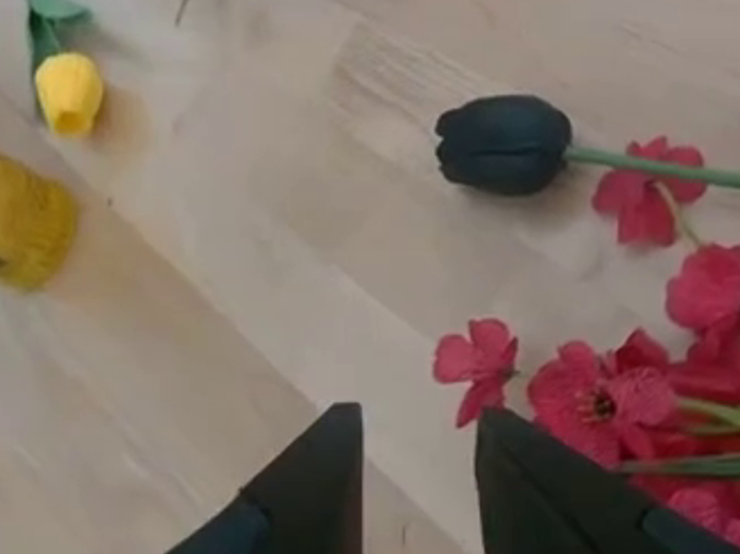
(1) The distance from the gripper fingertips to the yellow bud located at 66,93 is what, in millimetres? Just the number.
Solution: 330
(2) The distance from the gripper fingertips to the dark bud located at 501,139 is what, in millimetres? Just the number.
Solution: 155
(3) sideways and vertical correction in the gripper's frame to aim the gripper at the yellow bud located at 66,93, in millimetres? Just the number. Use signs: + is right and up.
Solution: (-159, 27)
